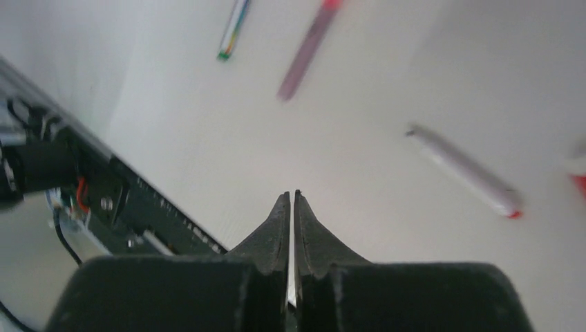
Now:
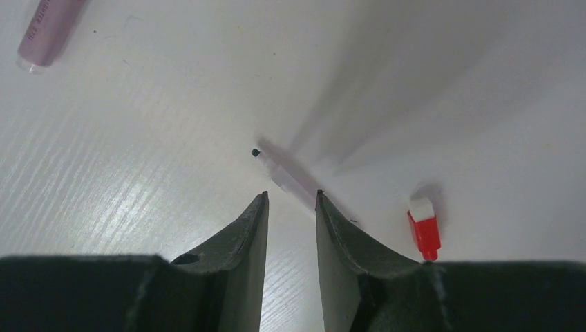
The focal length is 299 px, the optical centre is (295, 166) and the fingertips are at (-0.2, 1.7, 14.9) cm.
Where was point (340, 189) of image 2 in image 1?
[488, 156]
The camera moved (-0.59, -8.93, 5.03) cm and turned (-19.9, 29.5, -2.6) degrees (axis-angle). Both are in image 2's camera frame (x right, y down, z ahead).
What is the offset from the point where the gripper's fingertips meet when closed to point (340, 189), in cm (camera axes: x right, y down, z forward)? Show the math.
Match in image 1: (488, 156)
Lens distortion: small
Without the rotation = (488, 156) rotated by (19.9, -29.5, 2.6) degrees = (320, 60)
Parallax in y = 60 - 189 = -129 px
Pixels from centre = 60 - 166 = -106 px
Depth = (focal length * move down - pixels from centre * move ahead) / parallax = (299 * (-8.93) - (-106) * 5.03) / (-129) = (-2670.07 - (-533.18)) / (-129) = -2136.89 / (-129) = 16.6 cm
Right of the camera = (x - centre x) * depth / focal length = (340 - 295) * 16.6 / 299 = 2.5 cm
Down from the camera = (y - centre y) * depth / focal length = (189 - 166) * 16.6 / 299 = 1.3 cm
Offset = (right, down, depth) - fingertips = (2.5, 1.3, 16.6) - (-0.2, 1.7, 14.9) = (2.7, -0.4, 1.7) cm
If I closed now, would that point be between the fingertips? maybe
